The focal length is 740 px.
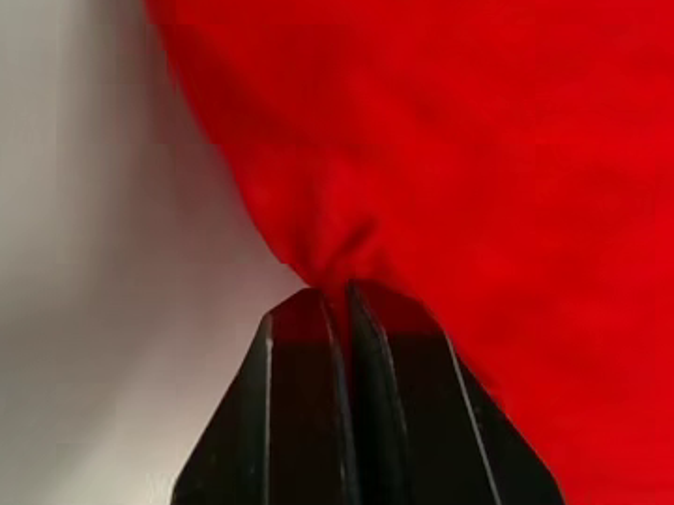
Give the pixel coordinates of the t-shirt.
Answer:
(542, 66)

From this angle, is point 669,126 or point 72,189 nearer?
point 72,189

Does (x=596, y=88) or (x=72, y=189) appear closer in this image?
(x=72, y=189)

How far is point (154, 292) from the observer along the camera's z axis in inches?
4.43

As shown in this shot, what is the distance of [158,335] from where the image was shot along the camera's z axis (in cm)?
11.2

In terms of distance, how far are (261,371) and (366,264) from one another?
0.121ft

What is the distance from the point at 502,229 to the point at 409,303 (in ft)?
0.209

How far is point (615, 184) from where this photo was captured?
0.159 m

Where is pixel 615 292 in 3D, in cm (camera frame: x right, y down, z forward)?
(5.8, 0.9, 15.8)

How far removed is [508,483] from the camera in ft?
0.210

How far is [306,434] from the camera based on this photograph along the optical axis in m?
0.066

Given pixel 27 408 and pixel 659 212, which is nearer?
pixel 27 408

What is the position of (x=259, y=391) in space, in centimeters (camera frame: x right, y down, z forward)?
(-0.8, 1.3, 7.1)

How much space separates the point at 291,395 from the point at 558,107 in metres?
0.106

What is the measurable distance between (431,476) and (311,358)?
0.018 m

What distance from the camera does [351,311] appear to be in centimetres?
8.9

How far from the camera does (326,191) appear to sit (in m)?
0.110

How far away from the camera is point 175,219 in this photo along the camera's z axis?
11.3 cm
